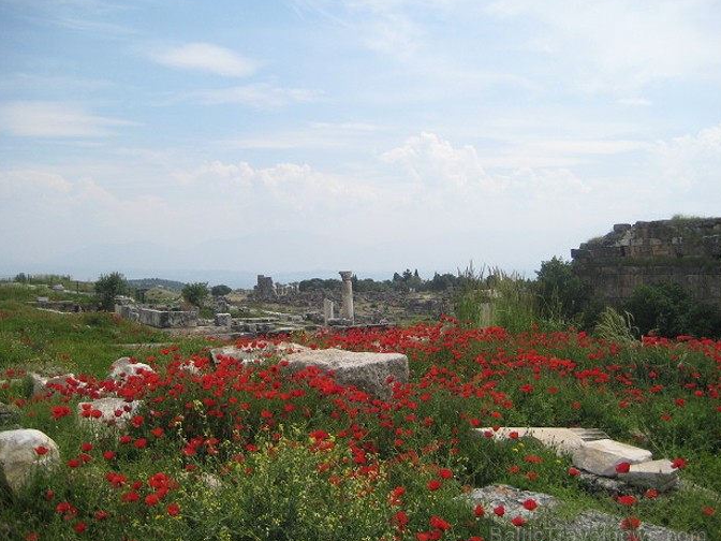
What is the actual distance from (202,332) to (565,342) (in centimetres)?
1576

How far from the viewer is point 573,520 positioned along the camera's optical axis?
4.37m

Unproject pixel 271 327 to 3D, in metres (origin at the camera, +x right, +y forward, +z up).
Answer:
(-2.98, 23.61, -1.93)

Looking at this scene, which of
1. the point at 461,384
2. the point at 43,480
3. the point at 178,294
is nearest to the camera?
the point at 43,480

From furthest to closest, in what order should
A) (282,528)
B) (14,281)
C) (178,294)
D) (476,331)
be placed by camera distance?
(178,294)
(14,281)
(476,331)
(282,528)

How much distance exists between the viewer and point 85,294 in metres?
35.4

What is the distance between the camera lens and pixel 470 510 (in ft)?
14.3

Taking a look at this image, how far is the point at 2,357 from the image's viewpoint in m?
11.9

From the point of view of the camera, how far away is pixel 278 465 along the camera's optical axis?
4.19 meters

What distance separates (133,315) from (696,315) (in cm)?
1936

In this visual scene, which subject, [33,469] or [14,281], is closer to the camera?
[33,469]

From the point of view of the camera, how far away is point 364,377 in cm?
714

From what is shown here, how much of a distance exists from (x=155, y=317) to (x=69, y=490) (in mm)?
20834

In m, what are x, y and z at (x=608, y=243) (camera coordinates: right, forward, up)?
(6.89, 19.54, 0.76)

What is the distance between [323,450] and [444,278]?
2029 inches

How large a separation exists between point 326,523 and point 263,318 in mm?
25348

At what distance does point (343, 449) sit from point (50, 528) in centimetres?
202

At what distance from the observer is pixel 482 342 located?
377 inches

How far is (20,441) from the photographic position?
15.8ft

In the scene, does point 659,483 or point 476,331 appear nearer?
point 659,483

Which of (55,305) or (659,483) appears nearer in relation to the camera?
(659,483)

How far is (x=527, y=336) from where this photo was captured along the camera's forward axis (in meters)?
10.9

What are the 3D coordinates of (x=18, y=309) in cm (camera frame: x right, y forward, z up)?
(-1052, 2155, -121)
